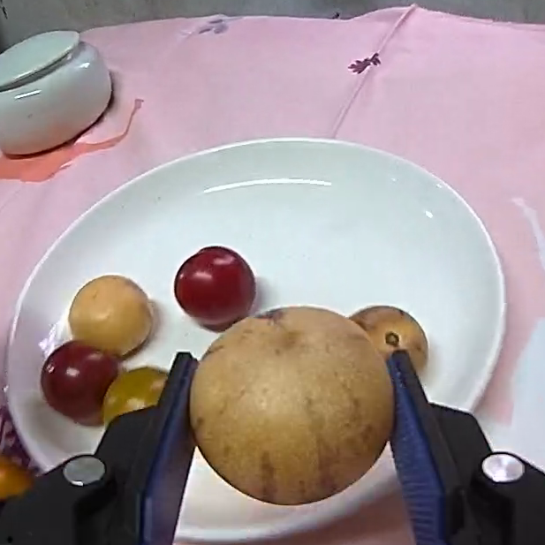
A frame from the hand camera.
[request] What would you say the width of the tan round fruit at pixel x=291, y=392 is?
[A] 2 centimetres
[B] 7 centimetres
[C] 4 centimetres
[reply] [C]
[request] Tell me how far into the scene the white plate at pixel x=335, y=224 sits, measured from the camera.
[A] 32 centimetres
[B] 4 centimetres
[C] 9 centimetres
[D] 17 centimetres
[reply] [A]
[request] How far is the tan round fruit at pixel x=291, y=392 from me, looking through this camera?
[A] 7 centimetres
[B] 9 centimetres
[reply] [B]
